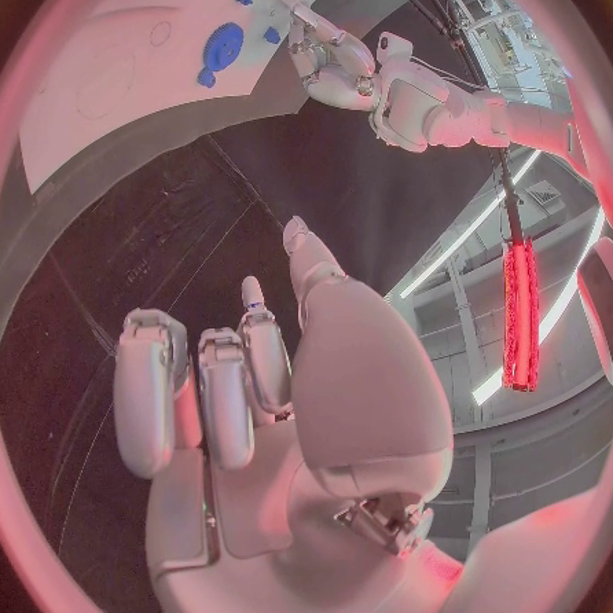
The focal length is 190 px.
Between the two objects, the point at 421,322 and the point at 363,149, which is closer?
the point at 363,149

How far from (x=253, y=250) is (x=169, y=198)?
15.31 inches

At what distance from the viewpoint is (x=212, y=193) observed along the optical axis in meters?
0.671

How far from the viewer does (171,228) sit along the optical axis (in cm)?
54.2

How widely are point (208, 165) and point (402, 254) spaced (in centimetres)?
114.0

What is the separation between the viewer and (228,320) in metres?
0.654

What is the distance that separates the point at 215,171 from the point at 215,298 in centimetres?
47.3

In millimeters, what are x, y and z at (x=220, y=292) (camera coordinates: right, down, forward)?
(-319, -44, 648)

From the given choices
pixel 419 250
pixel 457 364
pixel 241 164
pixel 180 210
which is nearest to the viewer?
pixel 180 210

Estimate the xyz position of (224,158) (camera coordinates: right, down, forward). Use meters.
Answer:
(-0.388, -0.566, 0.733)

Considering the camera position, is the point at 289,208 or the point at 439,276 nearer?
the point at 289,208

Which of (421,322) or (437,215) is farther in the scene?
(421,322)

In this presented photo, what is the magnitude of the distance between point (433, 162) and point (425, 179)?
0.098 m

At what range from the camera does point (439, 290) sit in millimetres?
2539

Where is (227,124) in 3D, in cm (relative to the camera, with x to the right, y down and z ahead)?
(-15.3, -28.6, 27.8)

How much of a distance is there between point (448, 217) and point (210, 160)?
139.0 cm

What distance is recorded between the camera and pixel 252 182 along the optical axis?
817 millimetres

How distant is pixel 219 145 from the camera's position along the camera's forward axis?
2.319 ft

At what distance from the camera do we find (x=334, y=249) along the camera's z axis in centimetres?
103.9

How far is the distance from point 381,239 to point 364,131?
0.496 metres

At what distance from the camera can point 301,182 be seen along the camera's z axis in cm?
84.6

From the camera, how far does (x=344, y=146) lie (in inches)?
30.04

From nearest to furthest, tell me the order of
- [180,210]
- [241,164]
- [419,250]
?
[180,210] < [241,164] < [419,250]
